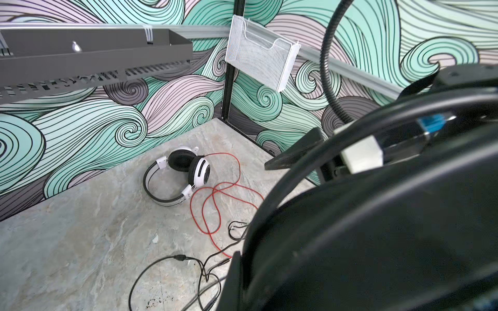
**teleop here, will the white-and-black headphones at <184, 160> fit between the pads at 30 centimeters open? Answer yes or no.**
Yes

